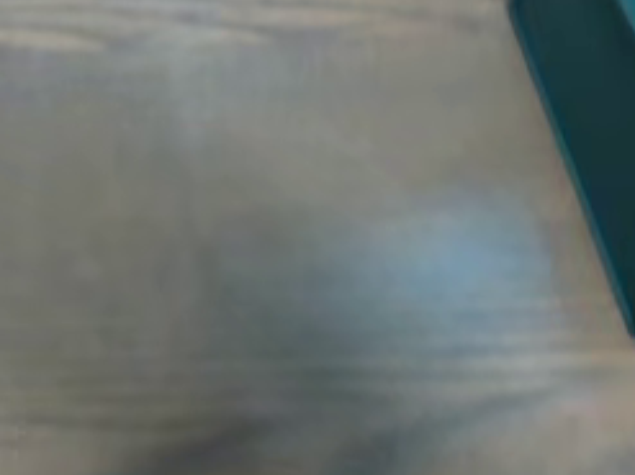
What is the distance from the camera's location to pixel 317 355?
1.028ft

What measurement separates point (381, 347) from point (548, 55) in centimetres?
15.2

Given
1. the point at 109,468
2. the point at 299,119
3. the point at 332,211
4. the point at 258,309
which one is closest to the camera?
the point at 109,468

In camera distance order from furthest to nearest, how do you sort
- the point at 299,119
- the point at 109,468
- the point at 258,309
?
the point at 299,119 > the point at 258,309 > the point at 109,468

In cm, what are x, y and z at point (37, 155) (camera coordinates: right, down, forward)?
(-11.5, -3.4, 35.9)

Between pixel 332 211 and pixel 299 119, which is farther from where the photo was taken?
pixel 299 119

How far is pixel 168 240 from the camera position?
33.8 cm

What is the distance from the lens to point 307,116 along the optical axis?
37.0 cm

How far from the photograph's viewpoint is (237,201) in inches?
13.68

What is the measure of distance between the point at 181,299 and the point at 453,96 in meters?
0.153

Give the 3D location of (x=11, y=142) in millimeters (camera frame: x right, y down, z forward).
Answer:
(-127, -39, 362)

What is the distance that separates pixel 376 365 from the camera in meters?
0.312

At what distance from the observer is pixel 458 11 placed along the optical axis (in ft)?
1.326

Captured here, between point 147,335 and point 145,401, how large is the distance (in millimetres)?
26

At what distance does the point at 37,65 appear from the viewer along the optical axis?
383 mm

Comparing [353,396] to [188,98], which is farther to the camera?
[188,98]

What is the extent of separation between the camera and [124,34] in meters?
0.393

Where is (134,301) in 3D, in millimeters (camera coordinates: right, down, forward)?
(-69, 25, 324)

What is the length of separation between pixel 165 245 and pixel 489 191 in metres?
0.135

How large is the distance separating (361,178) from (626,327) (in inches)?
4.88

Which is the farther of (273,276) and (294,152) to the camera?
(294,152)

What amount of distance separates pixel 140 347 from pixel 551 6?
0.719 ft

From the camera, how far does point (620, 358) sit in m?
0.313
